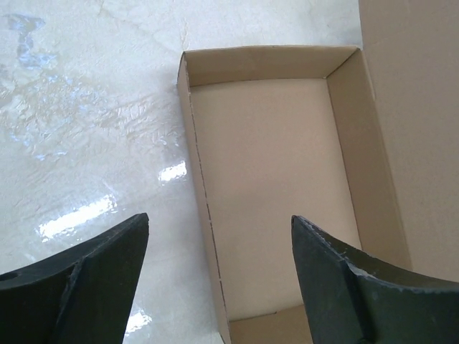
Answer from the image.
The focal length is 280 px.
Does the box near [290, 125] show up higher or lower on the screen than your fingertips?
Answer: Higher.
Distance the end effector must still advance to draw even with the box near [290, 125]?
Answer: Approximately 176 mm.
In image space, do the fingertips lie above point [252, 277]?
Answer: Yes.
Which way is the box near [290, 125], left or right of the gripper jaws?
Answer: Right.
